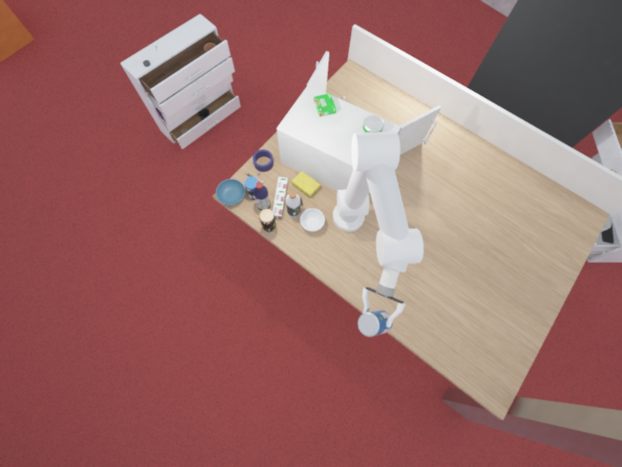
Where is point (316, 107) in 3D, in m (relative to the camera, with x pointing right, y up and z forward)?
(0.022, 0.542, 1.521)

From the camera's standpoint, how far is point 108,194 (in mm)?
2463

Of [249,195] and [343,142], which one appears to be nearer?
[343,142]

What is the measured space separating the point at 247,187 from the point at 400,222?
75.5 cm

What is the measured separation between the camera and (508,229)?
162.5 centimetres

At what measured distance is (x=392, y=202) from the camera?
1.03m

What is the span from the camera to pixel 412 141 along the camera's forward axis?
1.69 meters

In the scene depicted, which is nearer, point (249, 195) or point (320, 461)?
point (249, 195)

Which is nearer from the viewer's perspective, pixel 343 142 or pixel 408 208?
pixel 343 142

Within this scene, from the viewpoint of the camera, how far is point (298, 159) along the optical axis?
1610mm

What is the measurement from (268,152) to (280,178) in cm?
15.0

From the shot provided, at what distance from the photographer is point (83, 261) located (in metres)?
2.29

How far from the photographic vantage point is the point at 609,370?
211.5 centimetres

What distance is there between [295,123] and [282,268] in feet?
3.51

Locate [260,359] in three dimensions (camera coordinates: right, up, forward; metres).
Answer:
(-0.303, -0.748, 2.098)

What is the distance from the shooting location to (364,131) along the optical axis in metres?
1.48

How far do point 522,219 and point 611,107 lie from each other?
2.540 ft
